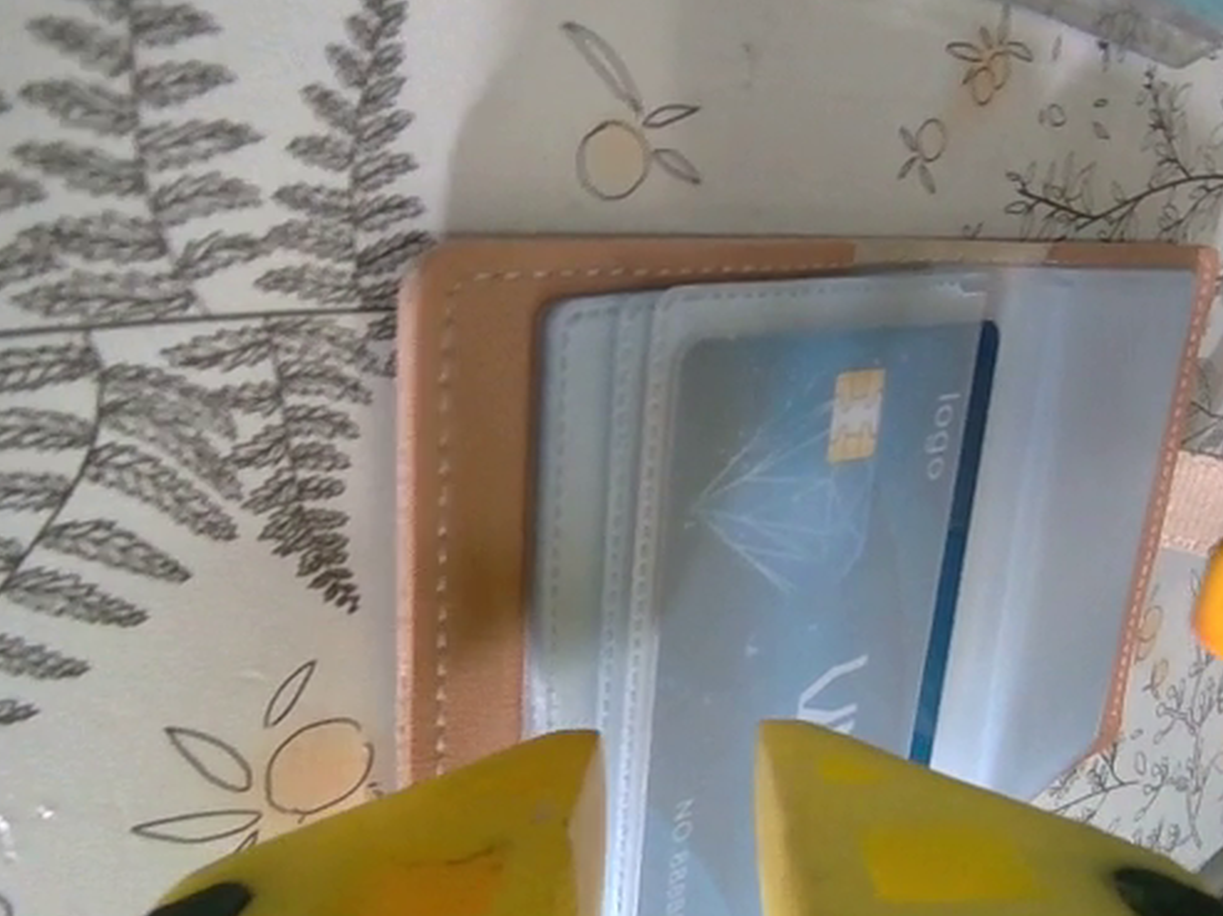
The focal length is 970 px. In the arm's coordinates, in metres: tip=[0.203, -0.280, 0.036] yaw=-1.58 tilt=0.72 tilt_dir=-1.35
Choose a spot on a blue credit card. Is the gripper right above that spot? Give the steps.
Blue credit card: pixel (829, 517)
Where the gripper would land: (599, 713)
Offset right in the image ≈ 0.034 m
Offset up in the image ≈ 0.013 m
Image right, in the arm's axes = (cos(yaw), sin(yaw)) = (cos(-1.58), sin(-1.58)) = (-0.009, -1.000)
Image up, in the arm's axes = (-sin(yaw), cos(yaw)) = (1.000, -0.009)
Move = offset right · image right + offset up · image up = 0.034 · (-0.009, -1.000) + 0.013 · (1.000, -0.009) = (0.013, -0.034) m
New position = tip + move = (0.203, -0.280) + (0.013, -0.034) = (0.216, -0.314) m
Length of the move = √(0.013² + (-0.034)²) = 0.036 m
Lined up (within 0.02 m)? 0.036 ≥ 0.02, so no
